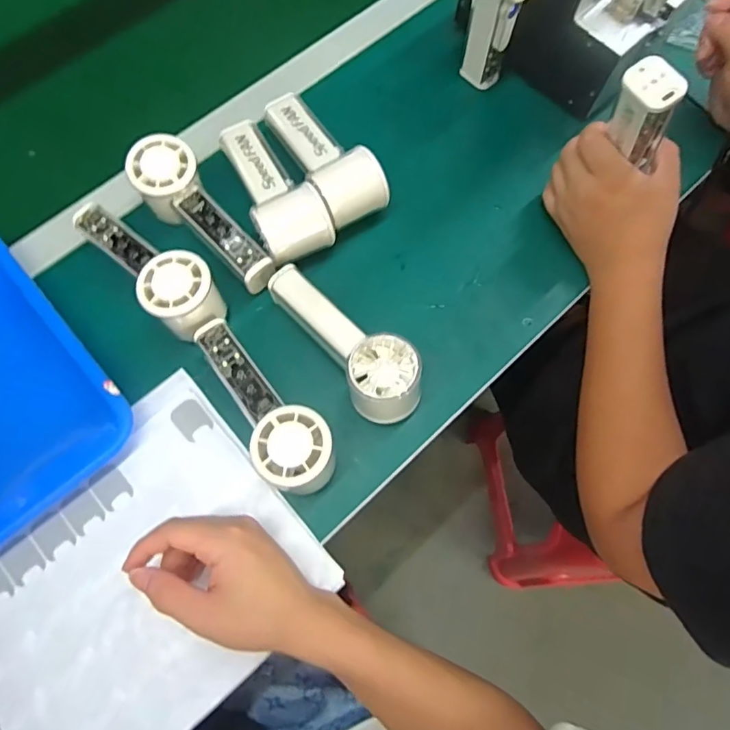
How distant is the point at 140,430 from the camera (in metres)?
0.417

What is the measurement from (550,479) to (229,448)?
402mm

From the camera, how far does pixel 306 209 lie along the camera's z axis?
0.438 meters

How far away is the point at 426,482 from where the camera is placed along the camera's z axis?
3.613 feet

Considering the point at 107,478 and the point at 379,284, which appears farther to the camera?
the point at 379,284

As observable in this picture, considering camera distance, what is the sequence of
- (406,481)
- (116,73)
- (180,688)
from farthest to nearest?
(406,481) > (116,73) > (180,688)

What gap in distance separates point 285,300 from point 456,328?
0.152m

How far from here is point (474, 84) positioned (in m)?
0.539

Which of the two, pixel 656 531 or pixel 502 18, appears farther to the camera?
pixel 502 18

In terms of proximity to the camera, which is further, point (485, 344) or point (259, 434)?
point (485, 344)

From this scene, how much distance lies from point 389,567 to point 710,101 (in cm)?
92.0

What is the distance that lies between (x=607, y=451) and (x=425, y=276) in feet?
0.699

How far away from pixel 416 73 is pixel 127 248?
35.4 cm

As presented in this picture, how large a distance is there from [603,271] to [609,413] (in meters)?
0.119

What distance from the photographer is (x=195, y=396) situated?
430mm

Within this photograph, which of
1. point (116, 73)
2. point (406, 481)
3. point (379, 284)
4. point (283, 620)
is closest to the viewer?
point (283, 620)

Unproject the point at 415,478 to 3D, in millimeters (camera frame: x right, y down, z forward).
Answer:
(108, 243, 1097)

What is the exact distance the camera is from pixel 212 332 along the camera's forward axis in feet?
1.363

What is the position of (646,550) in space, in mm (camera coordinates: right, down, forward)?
(192, 126, 349)

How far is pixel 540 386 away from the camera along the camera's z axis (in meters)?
0.618

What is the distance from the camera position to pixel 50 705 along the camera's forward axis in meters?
0.356

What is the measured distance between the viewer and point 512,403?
666mm

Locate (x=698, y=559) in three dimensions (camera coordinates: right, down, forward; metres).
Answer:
(0.208, 0.122, 0.320)
